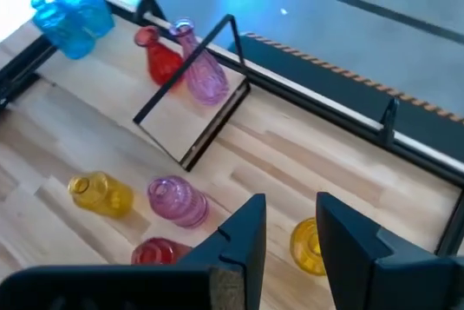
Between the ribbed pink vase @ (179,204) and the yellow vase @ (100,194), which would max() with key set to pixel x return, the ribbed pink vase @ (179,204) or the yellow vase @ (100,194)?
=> the ribbed pink vase
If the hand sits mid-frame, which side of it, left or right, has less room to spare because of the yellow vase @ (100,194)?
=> left
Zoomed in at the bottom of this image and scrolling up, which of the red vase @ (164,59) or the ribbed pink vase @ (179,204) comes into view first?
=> the ribbed pink vase
